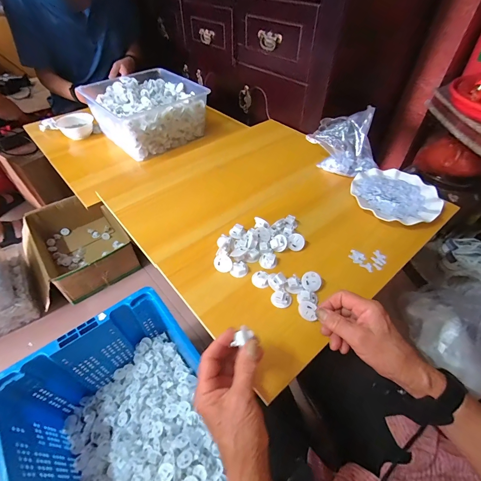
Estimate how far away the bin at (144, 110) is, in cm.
89.6
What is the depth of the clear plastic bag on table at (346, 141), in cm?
67.6
